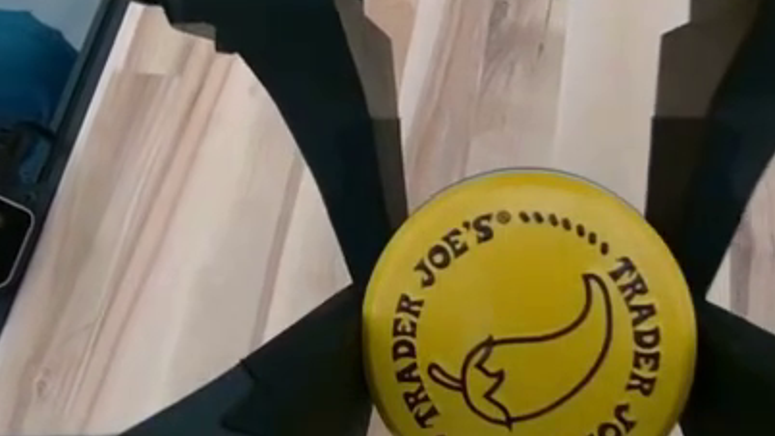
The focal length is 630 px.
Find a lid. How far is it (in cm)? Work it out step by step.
Position in the image: (529, 311)
Edges: (365, 338), (694, 338)
Size in pixels = 694 − 365 = 329 px
Physical size ≈ 4.6 cm
Depth = focal length × physical size / size in pixels = 630 × 4.6 / 329 = 8.8 cm
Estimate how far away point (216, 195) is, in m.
0.339
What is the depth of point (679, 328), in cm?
8.6
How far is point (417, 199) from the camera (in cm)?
32.7
